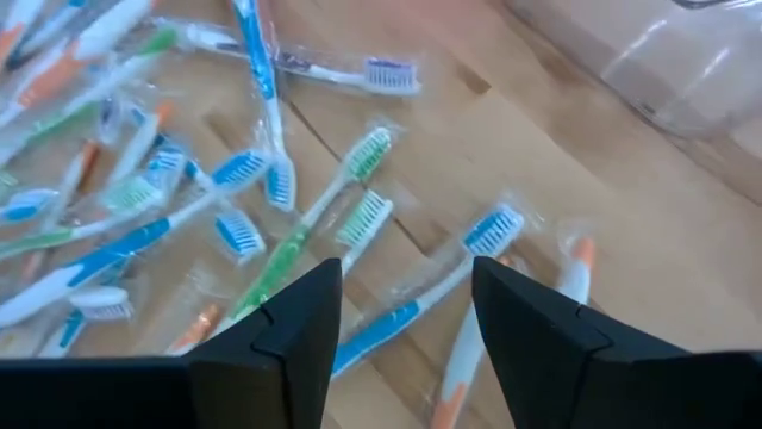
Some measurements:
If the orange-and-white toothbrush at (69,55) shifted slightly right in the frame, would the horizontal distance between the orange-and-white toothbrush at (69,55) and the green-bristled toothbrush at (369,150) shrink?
yes
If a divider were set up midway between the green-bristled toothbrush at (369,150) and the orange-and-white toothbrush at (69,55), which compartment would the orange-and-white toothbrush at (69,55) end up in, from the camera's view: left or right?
left
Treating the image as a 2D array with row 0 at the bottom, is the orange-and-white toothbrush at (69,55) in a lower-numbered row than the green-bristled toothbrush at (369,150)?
no
